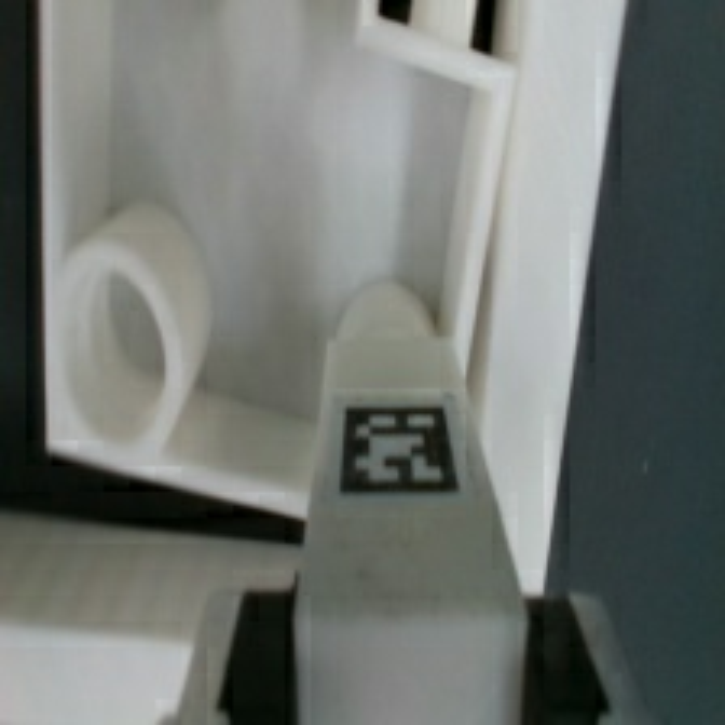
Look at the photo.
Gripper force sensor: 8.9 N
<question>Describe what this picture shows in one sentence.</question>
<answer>A grey-white piece with a square black-and-white tag reaches over a pale open tray that has a hollow ring-shaped part in one corner, with dark surfaces around it.</answer>
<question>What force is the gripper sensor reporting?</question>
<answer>8.9 N</answer>
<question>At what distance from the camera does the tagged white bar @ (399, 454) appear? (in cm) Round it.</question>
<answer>~8 cm</answer>
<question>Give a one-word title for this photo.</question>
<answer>Workspace</answer>
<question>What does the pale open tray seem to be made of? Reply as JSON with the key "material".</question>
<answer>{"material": "plastic"}</answer>
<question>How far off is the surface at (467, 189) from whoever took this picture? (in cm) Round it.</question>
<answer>~13 cm</answer>
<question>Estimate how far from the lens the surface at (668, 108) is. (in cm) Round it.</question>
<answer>~14 cm</answer>
